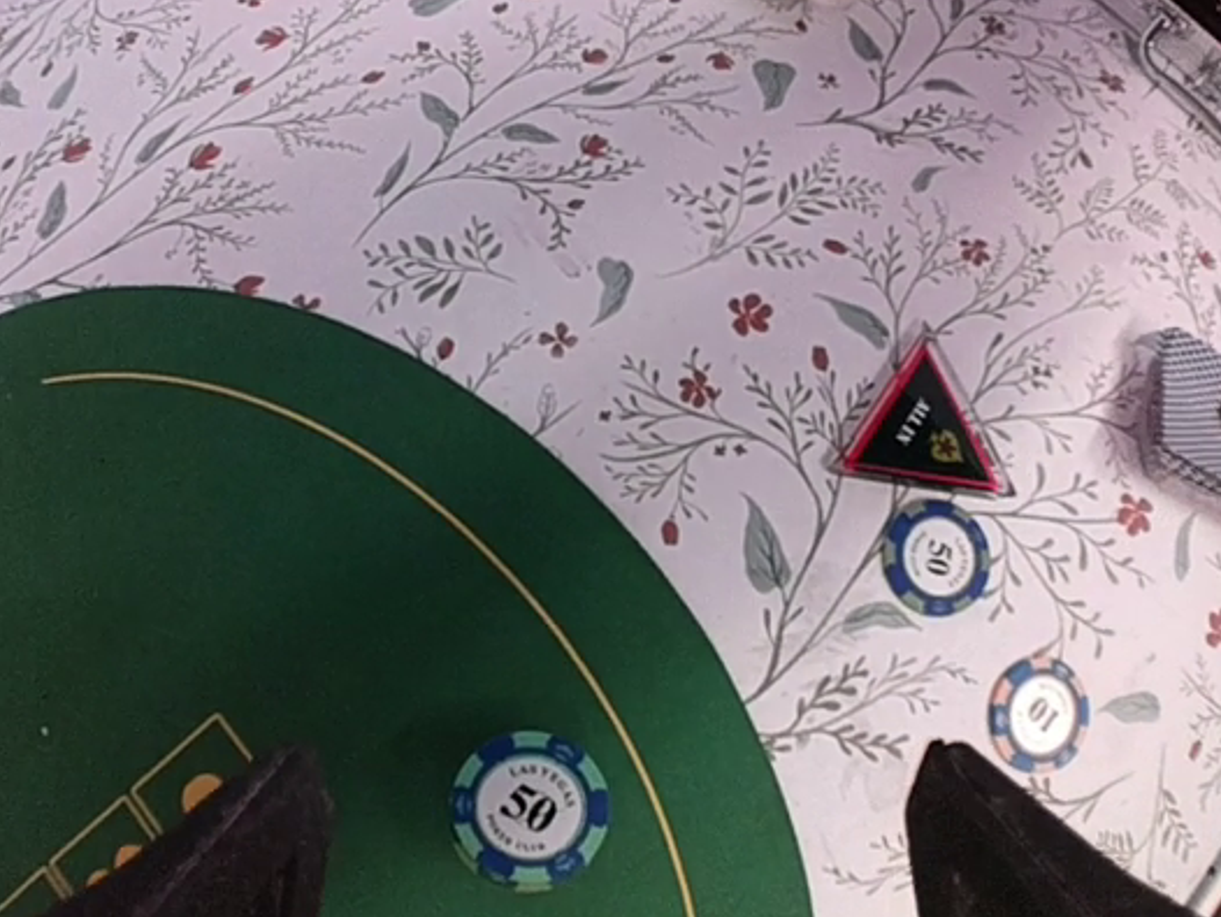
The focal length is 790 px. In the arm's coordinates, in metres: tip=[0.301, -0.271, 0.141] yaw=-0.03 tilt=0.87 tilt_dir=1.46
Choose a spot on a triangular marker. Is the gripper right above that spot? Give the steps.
Triangular marker: pixel (918, 437)
Where the gripper would land: (585, 761)
Gap right in the image ≈ 0.113 m
Gap up in the image ≈ 0.099 m
Image right, in the arm's axes = (cos(yaw), sin(yaw)) = (cos(-0.03), sin(-0.03)) = (1.000, -0.030)
Image up, in the arm's axes = (-sin(yaw), cos(yaw)) = (0.030, 1.000)
Move = gap right × image right + gap up × image up = 0.113 × (1.000, -0.030) + 0.099 × (0.030, 1.000) = (0.116, 0.096) m
New position = tip + move = (0.301, -0.271) + (0.116, 0.096) = (0.417, -0.175) m
Length of the move = √(0.116² + 0.096²) = 0.151 m
Lined up (within 0.02 m)? 0.151 ≥ 0.02, so no
